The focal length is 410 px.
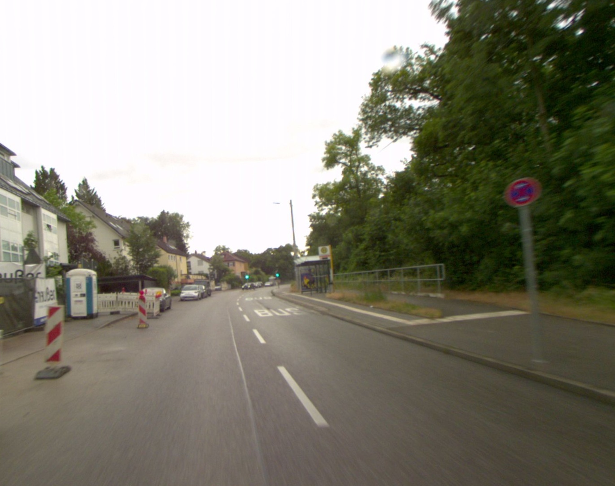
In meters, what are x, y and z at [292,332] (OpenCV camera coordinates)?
(-0.61, 2.83, 12.91)

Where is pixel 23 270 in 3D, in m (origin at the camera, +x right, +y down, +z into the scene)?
(-12.43, 1.09, 15.50)

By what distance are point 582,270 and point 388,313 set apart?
5504 mm

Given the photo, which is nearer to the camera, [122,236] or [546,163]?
[546,163]

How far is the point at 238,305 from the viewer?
26346 mm

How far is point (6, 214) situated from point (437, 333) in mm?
24970

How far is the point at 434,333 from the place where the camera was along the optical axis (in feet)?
36.2

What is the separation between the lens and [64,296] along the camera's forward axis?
17291mm

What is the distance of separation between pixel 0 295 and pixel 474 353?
12451 mm

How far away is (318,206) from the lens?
165 ft

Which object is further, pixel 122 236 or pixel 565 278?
pixel 122 236

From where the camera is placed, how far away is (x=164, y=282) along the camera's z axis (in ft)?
135

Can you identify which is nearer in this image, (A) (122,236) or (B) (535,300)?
(B) (535,300)

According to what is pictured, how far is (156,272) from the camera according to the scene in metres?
40.8

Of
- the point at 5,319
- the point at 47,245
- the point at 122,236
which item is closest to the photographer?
the point at 5,319

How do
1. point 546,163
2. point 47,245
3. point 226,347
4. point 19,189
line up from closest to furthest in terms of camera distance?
point 226,347, point 546,163, point 19,189, point 47,245

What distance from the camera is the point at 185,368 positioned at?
7549 millimetres

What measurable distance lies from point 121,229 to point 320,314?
41.4 m

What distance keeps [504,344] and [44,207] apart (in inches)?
1229

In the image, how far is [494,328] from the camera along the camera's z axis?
435 inches

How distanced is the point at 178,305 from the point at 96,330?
1551 centimetres

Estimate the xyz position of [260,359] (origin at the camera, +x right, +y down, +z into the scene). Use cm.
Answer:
(-106, 249, 849)

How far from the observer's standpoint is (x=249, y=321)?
54.2ft
